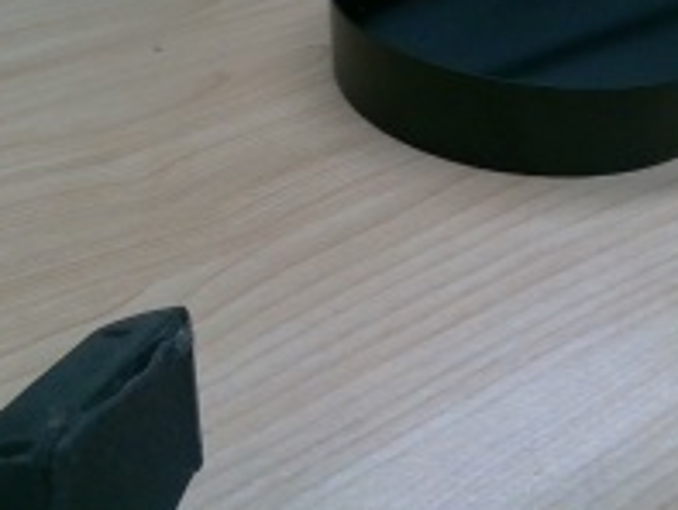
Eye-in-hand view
Which of these two is further from the camera: the surface at [314, 439], the surface at [325, 198]? -> surface at [325, 198]
Is the surface at [579, 501] farther from the camera than the surface at [166, 36], or is it the other way around? -> surface at [166, 36]
Depth estimate for the surface at [607, 143], please. I need it in centimetres. Round it. Number only. -> 22
In this picture, how far from the camera is the surface at [545, 363]? I need it in centimetres. Round it. Number only. -> 17
How far does the camera sit from the surface at [459, 80]? I need it in centimetres. Round it. Number only. -> 22
